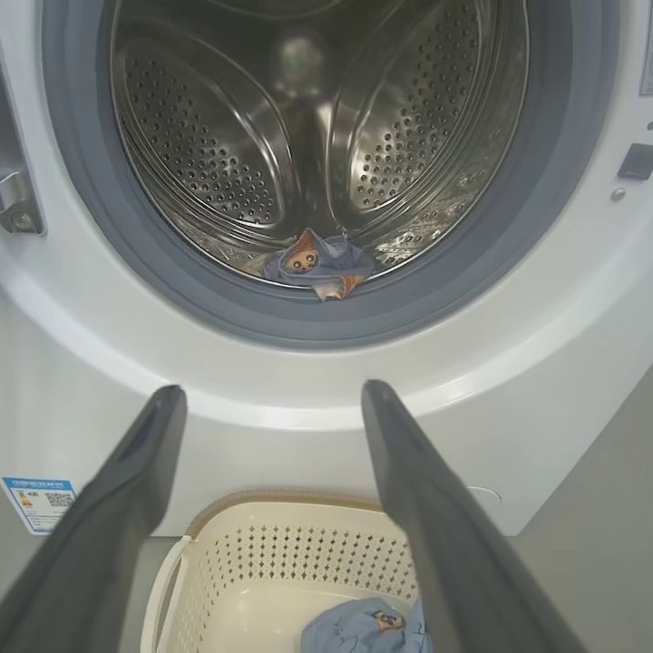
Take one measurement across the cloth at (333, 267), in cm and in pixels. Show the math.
Actual size ≈ 7.8 cm
Opposite edges: (286, 249), (364, 279)
Apparent size = √((364 - 286)² + (279 - 249)²) = 84 px
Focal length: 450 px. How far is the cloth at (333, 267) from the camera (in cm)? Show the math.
Depth = focal length · actual size / apparent size = 450 · 7.8 / 84 = 41.8 cm
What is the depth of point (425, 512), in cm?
7.1
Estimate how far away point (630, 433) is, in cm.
67.4
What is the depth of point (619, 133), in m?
0.26
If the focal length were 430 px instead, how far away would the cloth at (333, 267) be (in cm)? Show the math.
Depth = focal length · actual size / apparent size = 430 · 7.8 / 84 = 39.9 cm
